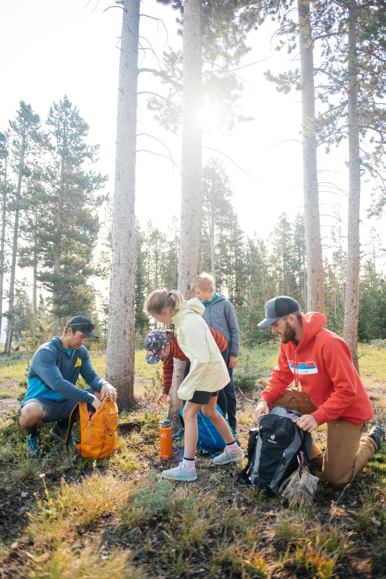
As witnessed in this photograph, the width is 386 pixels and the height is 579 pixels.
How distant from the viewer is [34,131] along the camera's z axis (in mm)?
23516

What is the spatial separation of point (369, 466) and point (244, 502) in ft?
4.69

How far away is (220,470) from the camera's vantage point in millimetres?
3312

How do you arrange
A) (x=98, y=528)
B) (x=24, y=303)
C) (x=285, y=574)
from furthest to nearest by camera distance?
(x=24, y=303), (x=98, y=528), (x=285, y=574)

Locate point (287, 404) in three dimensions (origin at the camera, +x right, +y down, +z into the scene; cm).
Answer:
(105, 128, 350)

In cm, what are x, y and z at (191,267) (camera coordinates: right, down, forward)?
(-2, -34, 470)

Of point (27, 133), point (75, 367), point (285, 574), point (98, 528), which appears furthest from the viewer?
point (27, 133)

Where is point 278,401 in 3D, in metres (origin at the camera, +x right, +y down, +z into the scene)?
(0.96, 1.26, 3.52)

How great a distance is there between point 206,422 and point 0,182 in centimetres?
2749

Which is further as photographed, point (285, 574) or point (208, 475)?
point (208, 475)

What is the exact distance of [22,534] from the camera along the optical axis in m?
2.22

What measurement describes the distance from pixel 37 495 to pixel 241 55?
28.2ft

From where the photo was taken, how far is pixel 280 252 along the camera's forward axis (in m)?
42.3

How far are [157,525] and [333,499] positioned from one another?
1.54 m

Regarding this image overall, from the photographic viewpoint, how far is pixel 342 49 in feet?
27.7

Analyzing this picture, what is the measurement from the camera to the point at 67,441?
3662 millimetres

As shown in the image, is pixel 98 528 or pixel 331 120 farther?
pixel 331 120

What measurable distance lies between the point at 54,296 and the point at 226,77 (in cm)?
1747

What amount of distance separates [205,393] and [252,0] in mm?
8313

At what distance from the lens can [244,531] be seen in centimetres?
219

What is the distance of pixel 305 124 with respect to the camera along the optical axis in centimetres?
691

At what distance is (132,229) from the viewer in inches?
217

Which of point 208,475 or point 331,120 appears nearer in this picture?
point 208,475
